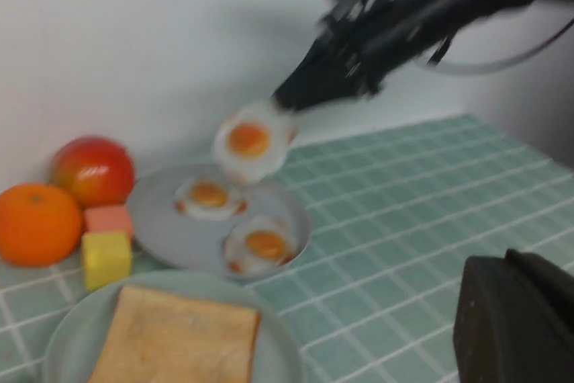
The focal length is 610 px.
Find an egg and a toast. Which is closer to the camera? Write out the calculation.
Egg: at (259, 247), depth ≈ 58.1 cm
Toast: at (178, 338), depth ≈ 42.4 cm
Comparison: 42.4 < 58.1
Closer to the camera: toast
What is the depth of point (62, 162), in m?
0.55
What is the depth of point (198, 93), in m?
0.65
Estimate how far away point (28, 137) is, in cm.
56.4
